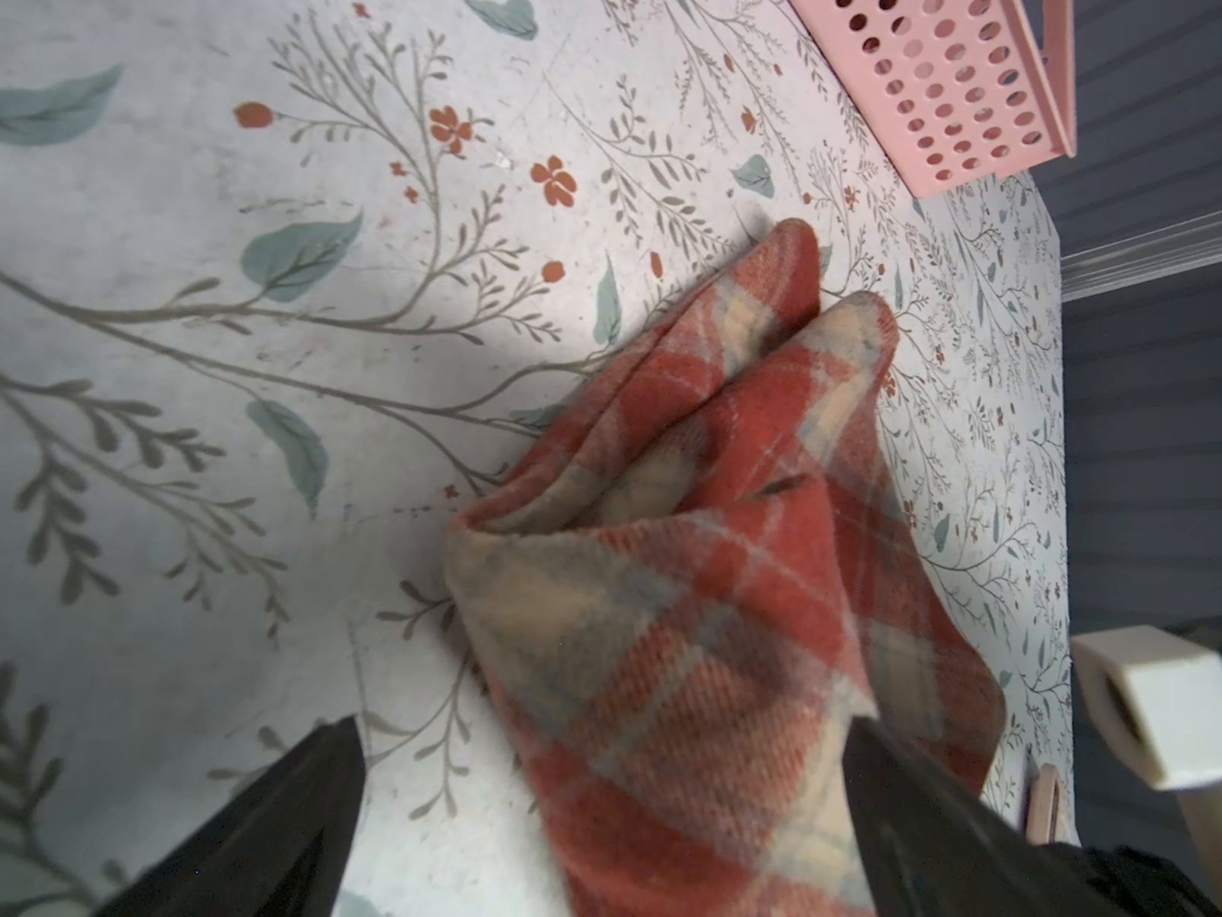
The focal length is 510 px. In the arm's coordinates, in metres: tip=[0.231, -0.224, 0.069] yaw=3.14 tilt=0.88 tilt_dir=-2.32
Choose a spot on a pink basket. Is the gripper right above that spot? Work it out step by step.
Pink basket: at (960, 95)
Going straight down, the gripper lands at: (465, 683)
Error right in the picture ≈ 0.260 m
Error up in the picture ≈ 0.262 m
Picture right, in the arm's axes = (cos(yaw), sin(yaw)) = (cos(3.14), sin(3.14)) = (-1.000, 0.002)
Picture up, in the arm's axes = (-sin(yaw), cos(yaw)) = (-0.002, -1.000)
Move = error right × picture right + error up × picture up = 0.260 × (-1.000, 0.002) + 0.262 × (-0.002, -1.000) = (-0.261, -0.261) m
Goal = tip + move = (0.231, -0.224) + (-0.261, -0.261) = (-0.030, -0.485) m
Distance to move = √((-0.261)² + (-0.261)²) = 0.369 m
Lined up (within 0.02 m)? 0.369 ≥ 0.02, so no
